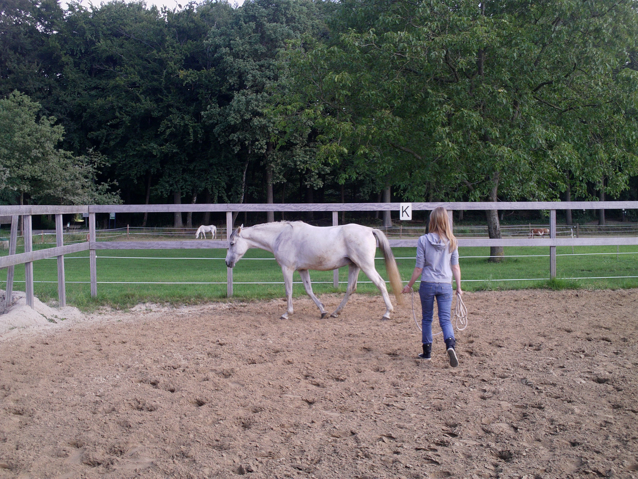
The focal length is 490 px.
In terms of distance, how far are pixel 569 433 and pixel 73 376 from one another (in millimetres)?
3877

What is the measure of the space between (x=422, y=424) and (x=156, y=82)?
31.6 meters

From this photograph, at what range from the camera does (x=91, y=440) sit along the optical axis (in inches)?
119

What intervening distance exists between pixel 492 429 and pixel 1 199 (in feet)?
96.7

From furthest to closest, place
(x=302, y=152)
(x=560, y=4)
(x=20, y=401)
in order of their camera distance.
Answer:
(x=302, y=152) > (x=560, y=4) > (x=20, y=401)

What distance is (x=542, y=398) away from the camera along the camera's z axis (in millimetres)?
3512

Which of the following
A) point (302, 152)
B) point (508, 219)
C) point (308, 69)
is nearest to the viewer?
point (308, 69)

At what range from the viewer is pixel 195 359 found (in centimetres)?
473

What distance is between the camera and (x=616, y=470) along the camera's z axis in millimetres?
2453

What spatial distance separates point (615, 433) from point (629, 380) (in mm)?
1105

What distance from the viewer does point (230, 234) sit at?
312 inches

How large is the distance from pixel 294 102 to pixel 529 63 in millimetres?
6471

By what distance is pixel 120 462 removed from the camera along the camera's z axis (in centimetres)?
274

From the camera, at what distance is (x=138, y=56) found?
32.7m

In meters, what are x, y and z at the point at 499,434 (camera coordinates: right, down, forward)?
(1.09, 1.18, 2.96)

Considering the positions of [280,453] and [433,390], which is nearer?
[280,453]

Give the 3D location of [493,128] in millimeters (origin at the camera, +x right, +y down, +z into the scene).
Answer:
(4331, -2754, 12180)

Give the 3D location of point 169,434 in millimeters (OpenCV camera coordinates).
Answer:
(-943, 1227, 3082)

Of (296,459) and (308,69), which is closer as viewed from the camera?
(296,459)

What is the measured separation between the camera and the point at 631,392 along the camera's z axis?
11.6ft

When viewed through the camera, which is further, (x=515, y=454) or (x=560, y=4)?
(x=560, y=4)

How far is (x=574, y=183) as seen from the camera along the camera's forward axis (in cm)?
1491

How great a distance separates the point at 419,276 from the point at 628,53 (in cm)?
1287
